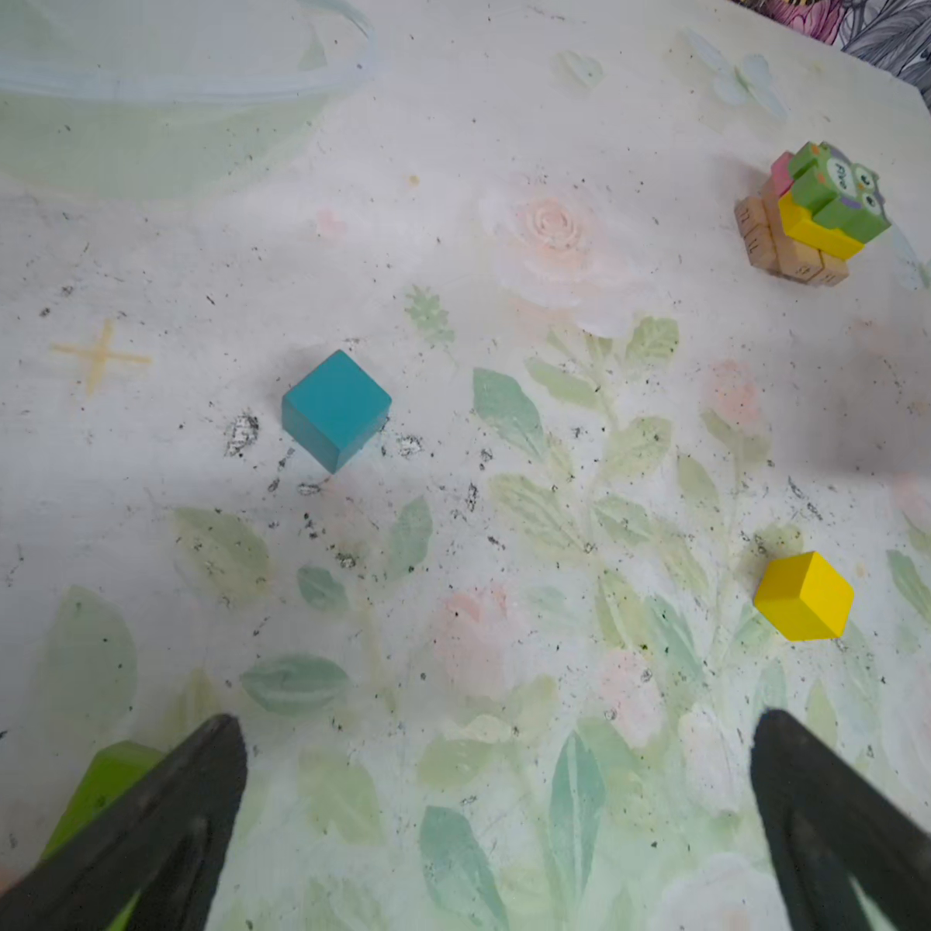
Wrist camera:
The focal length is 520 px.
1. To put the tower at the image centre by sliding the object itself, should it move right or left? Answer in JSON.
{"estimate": "left"}
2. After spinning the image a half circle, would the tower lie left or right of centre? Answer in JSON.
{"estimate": "left"}
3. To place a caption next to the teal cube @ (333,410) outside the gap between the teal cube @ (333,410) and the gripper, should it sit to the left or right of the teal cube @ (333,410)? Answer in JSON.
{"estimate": "left"}
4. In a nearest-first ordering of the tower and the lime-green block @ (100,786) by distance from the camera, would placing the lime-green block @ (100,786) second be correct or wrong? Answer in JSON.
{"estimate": "wrong"}
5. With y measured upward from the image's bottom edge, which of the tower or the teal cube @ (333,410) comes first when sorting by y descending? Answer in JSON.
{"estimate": "the tower"}
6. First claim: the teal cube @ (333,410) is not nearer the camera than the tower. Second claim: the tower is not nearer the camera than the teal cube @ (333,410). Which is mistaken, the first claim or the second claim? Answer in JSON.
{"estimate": "the first claim"}
